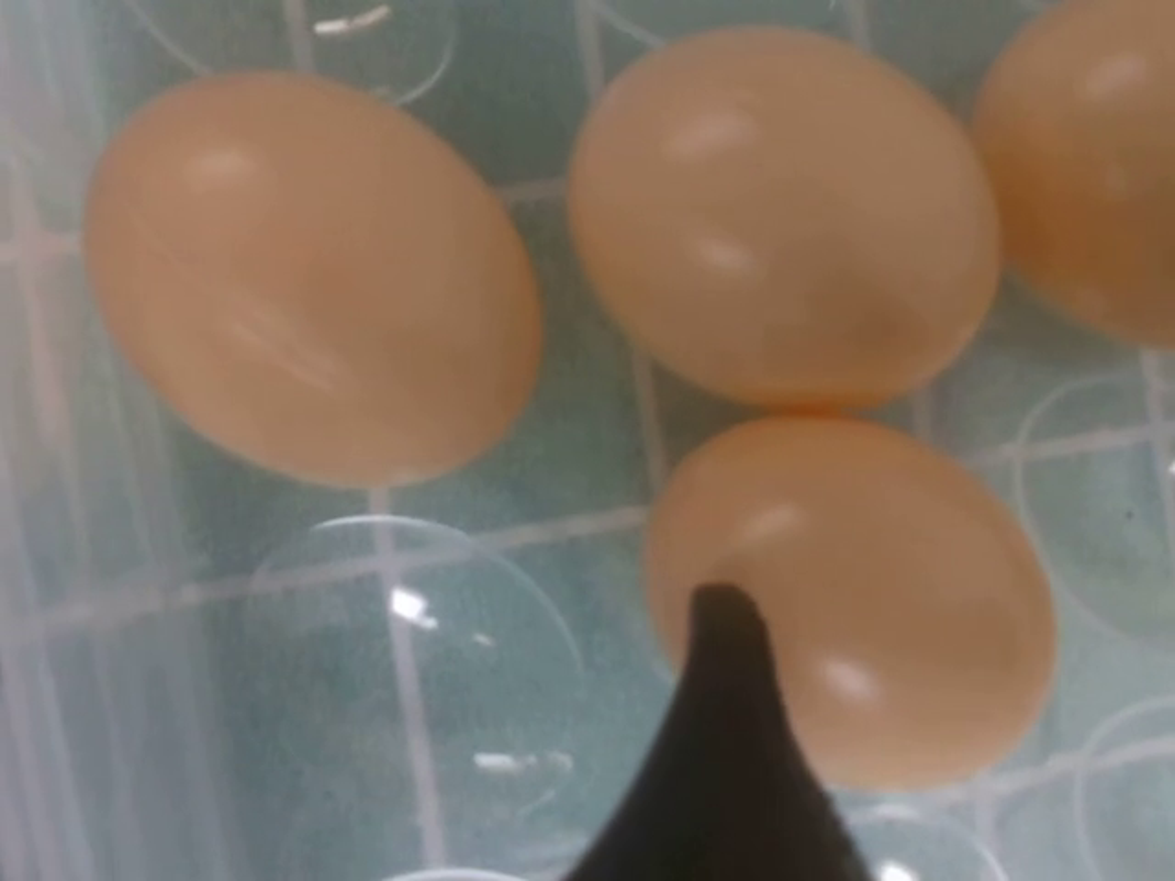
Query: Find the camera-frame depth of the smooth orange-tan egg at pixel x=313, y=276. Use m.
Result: 0.12 meters
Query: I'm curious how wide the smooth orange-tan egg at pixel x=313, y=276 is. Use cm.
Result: 5 centimeters
